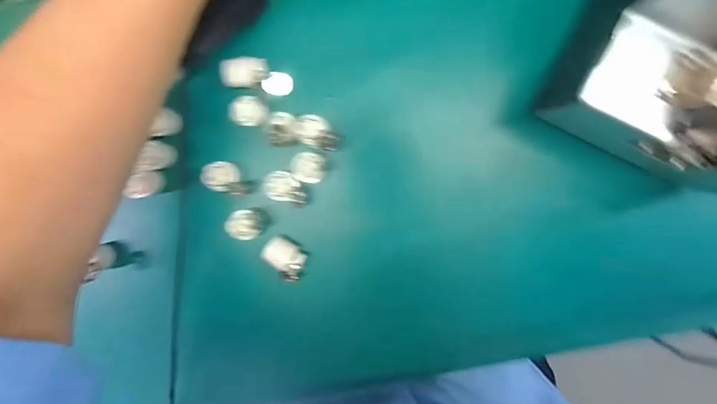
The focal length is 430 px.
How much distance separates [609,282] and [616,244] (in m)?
0.035

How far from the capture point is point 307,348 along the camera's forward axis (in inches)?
16.69

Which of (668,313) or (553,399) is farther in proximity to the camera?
(553,399)

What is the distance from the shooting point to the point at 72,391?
0.597ft

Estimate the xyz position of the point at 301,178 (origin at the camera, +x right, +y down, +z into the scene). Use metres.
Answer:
(-0.041, -0.017, 0.302)

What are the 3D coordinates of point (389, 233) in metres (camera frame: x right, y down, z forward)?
(0.031, 0.033, 0.459)

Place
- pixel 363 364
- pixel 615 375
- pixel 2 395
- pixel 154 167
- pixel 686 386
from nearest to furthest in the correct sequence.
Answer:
pixel 2 395 < pixel 154 167 < pixel 363 364 < pixel 686 386 < pixel 615 375

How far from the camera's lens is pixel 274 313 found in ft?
1.344

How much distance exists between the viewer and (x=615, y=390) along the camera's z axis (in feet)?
1.814

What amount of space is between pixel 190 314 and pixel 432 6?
328 millimetres

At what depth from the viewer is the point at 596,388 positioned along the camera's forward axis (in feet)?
1.855

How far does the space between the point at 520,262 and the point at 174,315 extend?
32.7cm

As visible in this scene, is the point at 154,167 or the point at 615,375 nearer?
the point at 154,167

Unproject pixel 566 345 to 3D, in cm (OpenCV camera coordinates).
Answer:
(19.3, 13.3, 42.4)

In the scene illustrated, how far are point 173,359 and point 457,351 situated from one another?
271mm

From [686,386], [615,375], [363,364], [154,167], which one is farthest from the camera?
[615,375]

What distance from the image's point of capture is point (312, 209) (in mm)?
428

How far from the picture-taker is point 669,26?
235 millimetres

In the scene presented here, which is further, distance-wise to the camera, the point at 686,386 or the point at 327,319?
the point at 686,386

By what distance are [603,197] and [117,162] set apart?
15.29 inches

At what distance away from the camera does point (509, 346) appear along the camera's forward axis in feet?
1.456

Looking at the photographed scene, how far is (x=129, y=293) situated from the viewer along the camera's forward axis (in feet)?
1.102

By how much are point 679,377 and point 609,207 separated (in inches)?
10.00
